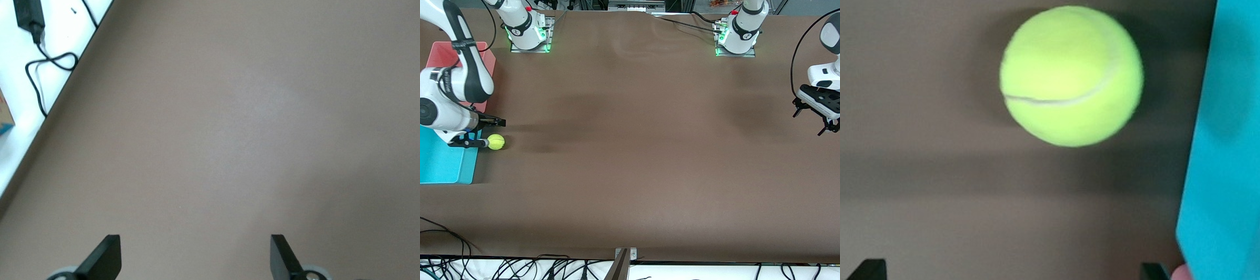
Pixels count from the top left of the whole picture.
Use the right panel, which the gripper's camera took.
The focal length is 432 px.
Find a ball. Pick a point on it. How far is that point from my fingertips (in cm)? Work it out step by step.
Where the fingertips would meet: at (1016, 271), depth: about 16.4 cm
Ball: at (1072, 77), depth: about 18.1 cm
Forward = object depth - fingertip depth = 18.1 - 16.4 = 1.7 cm
Right of the fingertips: about 2.2 cm
Down from the fingertips: about -7.6 cm
Total distance = sqrt(forward^2 + right^2 + down^2) = sqrt(1.7^2 + 2.2^2 + (-7.6)^2) = 8.1 cm
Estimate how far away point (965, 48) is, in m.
0.24
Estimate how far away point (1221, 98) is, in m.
0.23
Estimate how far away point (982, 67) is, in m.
0.24
